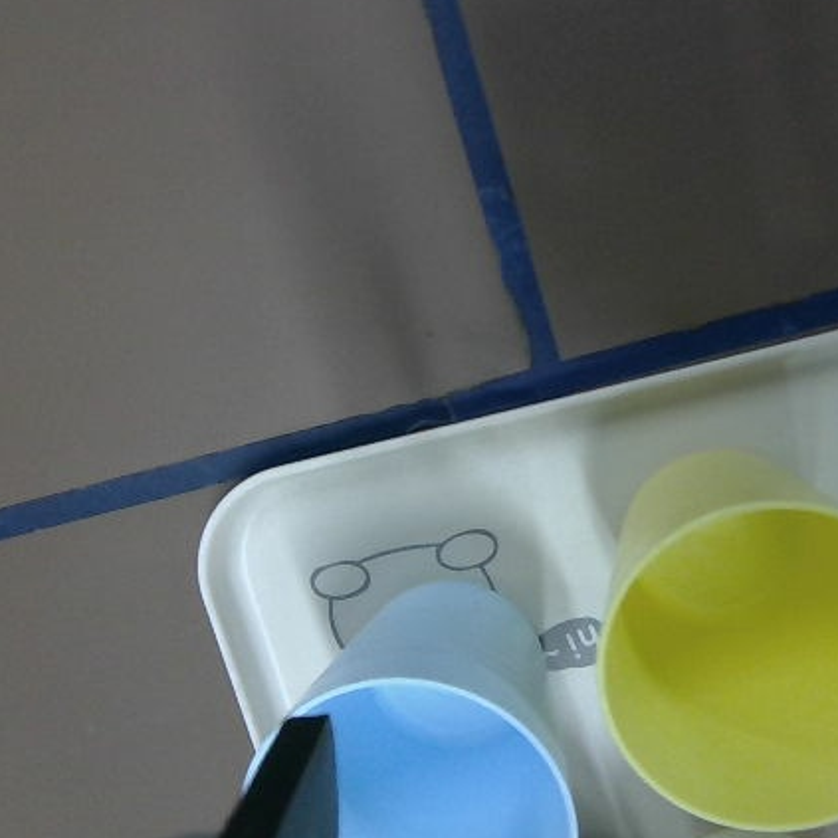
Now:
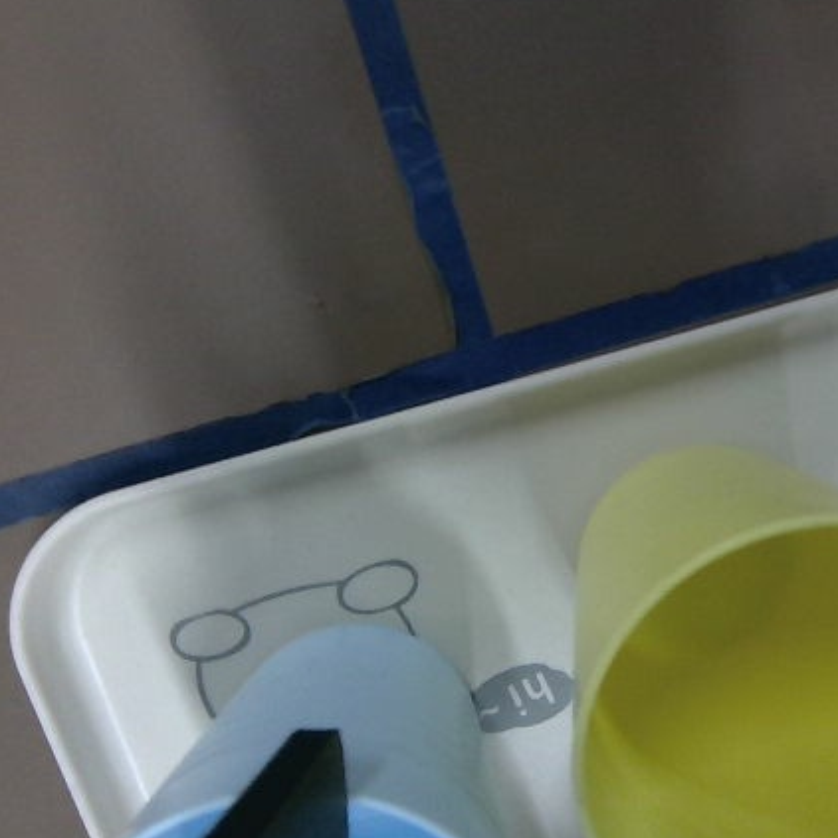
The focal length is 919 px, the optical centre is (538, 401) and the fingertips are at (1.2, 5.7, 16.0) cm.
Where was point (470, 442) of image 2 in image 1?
[538, 442]
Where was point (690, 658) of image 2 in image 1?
[697, 612]
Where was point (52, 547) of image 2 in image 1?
[229, 508]
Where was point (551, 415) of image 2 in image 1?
[602, 422]
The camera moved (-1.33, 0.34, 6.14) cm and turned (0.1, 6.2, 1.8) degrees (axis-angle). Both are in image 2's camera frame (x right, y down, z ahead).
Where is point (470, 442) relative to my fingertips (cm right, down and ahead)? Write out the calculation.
Same point in image 1: (538, 442)
Lens distortion: small
Without the rotation = (538, 442) rotated by (-0.1, -6.2, -1.8) degrees = (440, 445)
Parallax in x = 440 - 470 = -30 px
Pixels from centre = 440 - 538 = -98 px
Depth = (focal length × move right - pixels from centre × move ahead) / parallax = (919 × (-1.33) - (-98) × 6.14) / (-30) = (-1222.27 - (-601.72)) / (-30) = -620.55 / (-30) = 20.7 cm
Right of the camera = (x - centre x) × depth / focal length = (470 - 538) × 20.7 / 919 = -1.5 cm
Down from the camera = (y - centre y) × depth / focal length = (442 - 401) × 20.7 / 919 = 0.9 cm
Offset = (right, down, depth) - fingertips = (-1.5, 0.9, 20.7) - (1.2, 5.7, 16.0) = (-2.7, -4.8, 4.7) cm
Is that point where the fingertips would close? no
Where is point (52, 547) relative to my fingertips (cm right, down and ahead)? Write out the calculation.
Same point in image 1: (229, 508)
Lens distortion: small
Without the rotation = (229, 508) rotated by (-0.1, -6.2, -1.8) degrees = (117, 526)
Parallax in x = 117 - 52 = 65 px
Pixels from centre = 117 - 538 = -421 px
Depth = (focal length × move right - pixels from centre × move ahead) / parallax = (919 × (-1.33) - (-421) × 6.14) / 65 = (-1222.27 - (-2584.94)) / 65 = 1362.67 / 65 = 21.0 cm
Right of the camera = (x - centre x) × depth / focal length = (52 - 538) × 21.0 / 919 = -11.1 cm
Down from the camera = (y - centre y) × depth / focal length = (547 - 401) × 21.0 / 919 = 3.3 cm
Offset = (right, down, depth) - fingertips = (-11.1, 3.3, 21.0) - (1.2, 5.7, 16.0) = (-12.3, -2.4, 5.0) cm
Is that point where the fingertips would close? no
